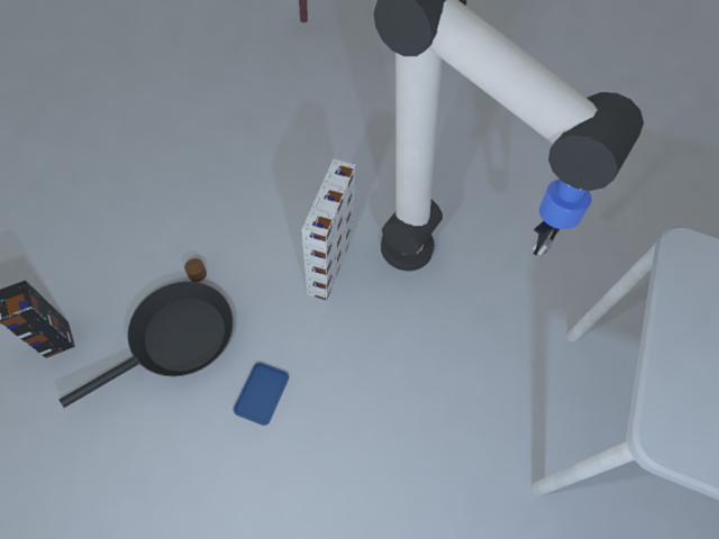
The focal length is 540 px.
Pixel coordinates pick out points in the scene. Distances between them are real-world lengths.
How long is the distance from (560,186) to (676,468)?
0.48 metres

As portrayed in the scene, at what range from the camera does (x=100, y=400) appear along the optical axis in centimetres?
120.8

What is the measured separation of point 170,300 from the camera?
52.13 inches

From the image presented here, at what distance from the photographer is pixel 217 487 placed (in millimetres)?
1130

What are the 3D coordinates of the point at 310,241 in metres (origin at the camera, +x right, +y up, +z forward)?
(-0.103, 0.058, 1.135)

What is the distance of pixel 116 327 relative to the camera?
1294 mm

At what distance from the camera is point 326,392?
1240 millimetres

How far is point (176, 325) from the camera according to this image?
1300 millimetres

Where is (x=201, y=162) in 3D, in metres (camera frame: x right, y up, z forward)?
(-0.454, 0.308, 1.554)

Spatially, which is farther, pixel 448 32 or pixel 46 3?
pixel 46 3

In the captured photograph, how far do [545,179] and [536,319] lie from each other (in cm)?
46.2

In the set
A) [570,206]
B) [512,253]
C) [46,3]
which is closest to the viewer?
[570,206]

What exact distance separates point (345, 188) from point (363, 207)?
0.35 meters

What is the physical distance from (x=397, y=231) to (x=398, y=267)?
0.14 meters

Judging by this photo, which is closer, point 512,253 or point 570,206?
point 570,206

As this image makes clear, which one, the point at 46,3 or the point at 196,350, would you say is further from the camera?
the point at 46,3

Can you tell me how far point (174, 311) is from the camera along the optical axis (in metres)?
1.32

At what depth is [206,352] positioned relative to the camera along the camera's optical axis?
1270 mm

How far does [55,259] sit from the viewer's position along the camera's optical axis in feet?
4.51

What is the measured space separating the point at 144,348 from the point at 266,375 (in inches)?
11.58

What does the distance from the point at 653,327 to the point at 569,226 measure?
23.4 cm

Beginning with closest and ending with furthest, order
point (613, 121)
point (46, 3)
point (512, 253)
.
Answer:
point (613, 121), point (512, 253), point (46, 3)

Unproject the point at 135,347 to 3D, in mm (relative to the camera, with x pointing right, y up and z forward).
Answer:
(-513, -179, 1237)
